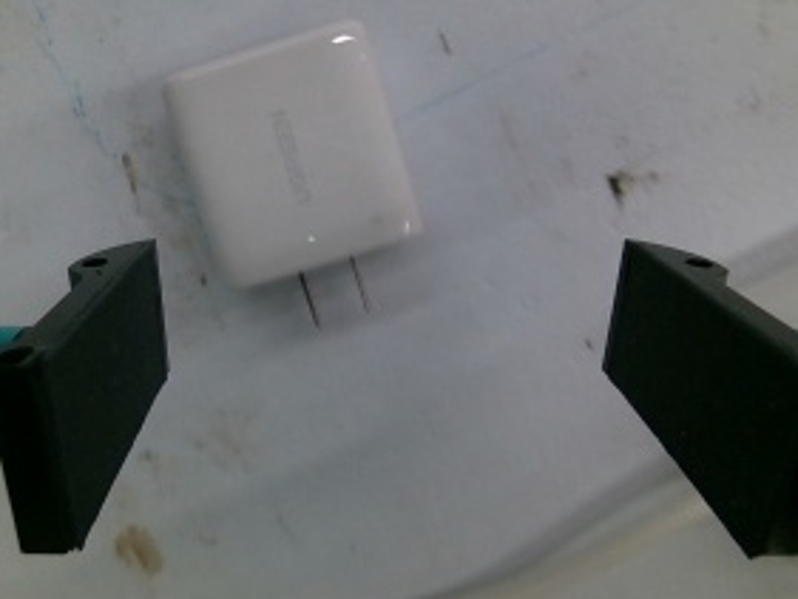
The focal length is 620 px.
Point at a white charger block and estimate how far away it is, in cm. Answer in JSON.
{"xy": [288, 143], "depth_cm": 15.3}
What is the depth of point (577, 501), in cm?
17.2
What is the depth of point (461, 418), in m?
0.168
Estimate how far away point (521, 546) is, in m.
0.173
